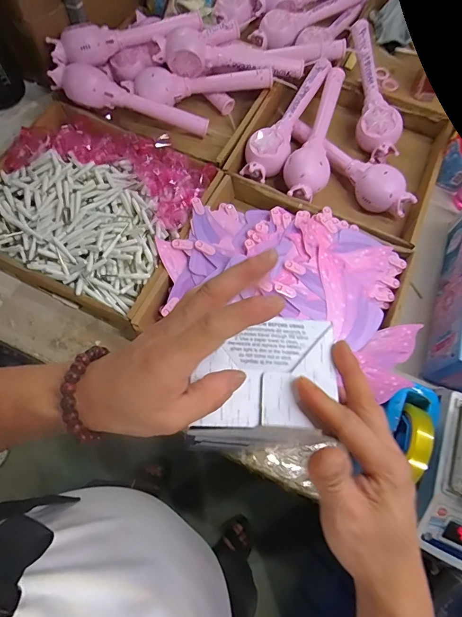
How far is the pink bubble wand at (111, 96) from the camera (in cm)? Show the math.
Edge pixels: (49, 72), (207, 130)
Real span ≈ 33.9 cm
Span in the image = √((207 - 49)² + (130 - 72)²) = 168 px
Focal length ≈ 370 px
Depth = focal length × real span / span in the image = 370 × 33.9 / 168 = 74.7 cm
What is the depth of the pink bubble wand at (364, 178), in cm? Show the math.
Edge pixels: (302, 121), (396, 217)
Real span ≈ 26.2 cm
Span in the image = √((396 - 302)² + (217 - 121)²) = 134 px
Depth = focal length × real span / span in the image = 370 × 26.2 / 134 = 72.3 cm
